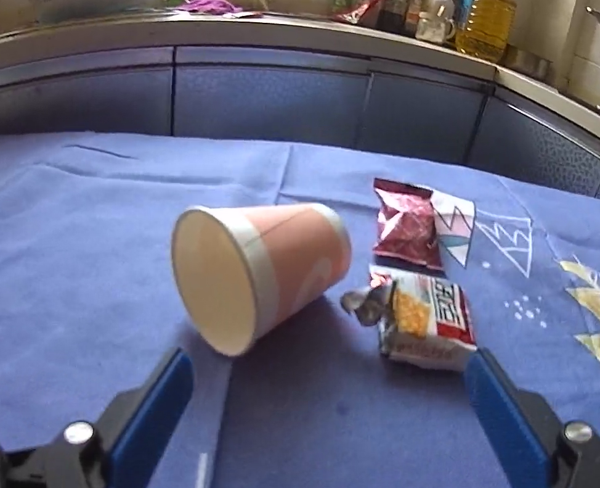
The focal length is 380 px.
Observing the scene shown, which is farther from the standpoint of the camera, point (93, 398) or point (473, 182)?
point (473, 182)

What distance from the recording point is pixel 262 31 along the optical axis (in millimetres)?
567

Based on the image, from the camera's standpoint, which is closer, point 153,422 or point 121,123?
point 153,422

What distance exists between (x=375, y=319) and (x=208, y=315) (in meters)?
0.090

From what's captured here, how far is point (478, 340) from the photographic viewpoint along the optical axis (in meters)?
0.222

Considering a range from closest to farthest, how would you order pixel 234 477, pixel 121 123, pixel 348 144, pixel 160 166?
pixel 234 477
pixel 160 166
pixel 121 123
pixel 348 144

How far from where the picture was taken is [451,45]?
1000mm

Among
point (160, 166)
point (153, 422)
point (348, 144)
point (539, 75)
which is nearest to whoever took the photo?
point (153, 422)

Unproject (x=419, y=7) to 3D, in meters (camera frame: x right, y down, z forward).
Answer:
(0.345, -0.722, 0.953)

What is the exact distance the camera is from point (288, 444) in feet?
0.522

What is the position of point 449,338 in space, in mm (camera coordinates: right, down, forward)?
(81, 51, 191)

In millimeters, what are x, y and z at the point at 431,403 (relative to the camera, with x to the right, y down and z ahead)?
(70, 85, 183)

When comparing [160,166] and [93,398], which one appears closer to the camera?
[93,398]

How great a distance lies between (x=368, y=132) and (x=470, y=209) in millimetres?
497

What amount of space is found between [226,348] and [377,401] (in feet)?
0.271

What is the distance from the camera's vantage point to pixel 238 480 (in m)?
0.142

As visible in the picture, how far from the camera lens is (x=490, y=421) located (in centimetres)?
8.8

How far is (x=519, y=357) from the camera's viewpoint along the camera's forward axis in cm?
21.2

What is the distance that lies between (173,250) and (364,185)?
0.212m

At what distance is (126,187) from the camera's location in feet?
1.030

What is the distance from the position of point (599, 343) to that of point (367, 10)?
3.540ft

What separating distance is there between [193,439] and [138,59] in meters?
0.562

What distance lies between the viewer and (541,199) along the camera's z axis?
0.394m
